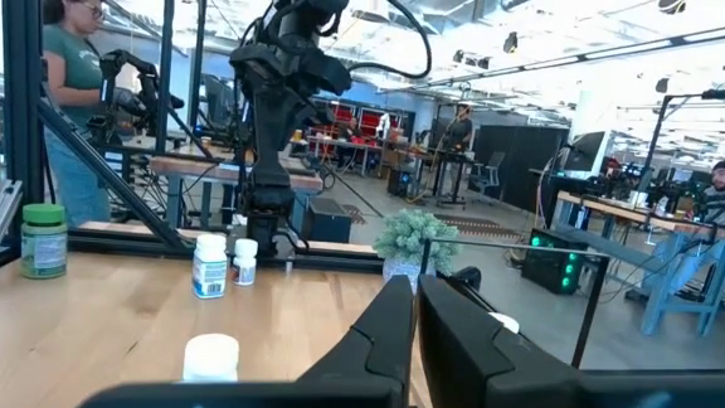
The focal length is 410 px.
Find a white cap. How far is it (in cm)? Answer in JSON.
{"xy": [212, 355], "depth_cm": 30.2}
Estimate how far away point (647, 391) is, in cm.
3.5
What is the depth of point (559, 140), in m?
4.745
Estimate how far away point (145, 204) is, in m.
0.677
